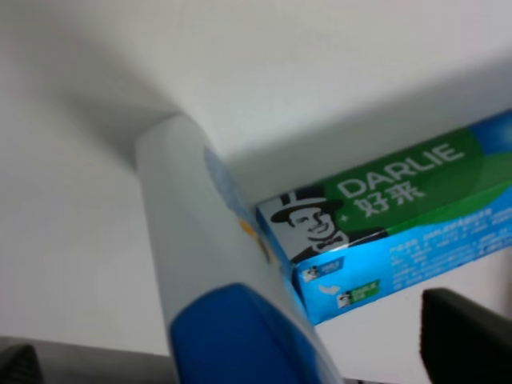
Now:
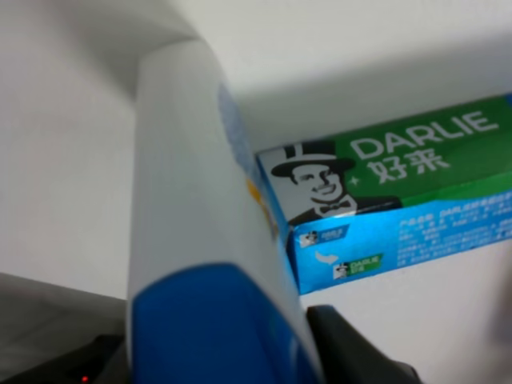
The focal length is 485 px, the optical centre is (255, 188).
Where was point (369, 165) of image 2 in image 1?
[355, 202]
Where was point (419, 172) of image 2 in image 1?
[399, 203]
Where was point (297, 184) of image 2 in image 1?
[294, 227]
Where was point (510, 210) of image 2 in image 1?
[486, 227]
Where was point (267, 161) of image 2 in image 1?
[266, 210]
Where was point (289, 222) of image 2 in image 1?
[291, 260]
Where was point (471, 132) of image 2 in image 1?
[441, 163]
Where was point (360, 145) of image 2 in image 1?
[346, 186]
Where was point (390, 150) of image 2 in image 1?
[372, 187]
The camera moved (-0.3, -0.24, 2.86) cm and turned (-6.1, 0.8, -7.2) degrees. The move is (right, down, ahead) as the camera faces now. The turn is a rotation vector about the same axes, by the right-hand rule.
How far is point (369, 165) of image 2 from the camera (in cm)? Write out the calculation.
In image 1: (355, 202)
Lens distortion: small
Corrected for the turn = (355, 202) rotated by (6.1, -0.8, 7.2) degrees = (349, 162)
Disparity in x = 349 - 369 = -20 px
Pixels from centre = 349 - 255 = 94 px
Depth = (focal length * move right - pixels from centre * move ahead) / disparity = (485 * (-0.3) - 94 * 2.86) / (-20) = (-145.5 - 268.84) / (-20) = -414.34 / (-20) = 20.7 cm
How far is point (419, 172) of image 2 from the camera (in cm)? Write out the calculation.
In image 1: (399, 203)
Lens distortion: small
Corrected for the turn = (399, 203) rotated by (6.1, -0.8, 7.2) degrees = (392, 169)
Disparity in x = 392 - 419 = -27 px
Pixels from centre = 392 - 255 = 137 px
Depth = (focal length * move right - pixels from centre * move ahead) / disparity = (485 * (-0.3) - 137 * 2.86) / (-27) = (-145.5 - 391.82) / (-27) = -537.32 / (-27) = 19.9 cm
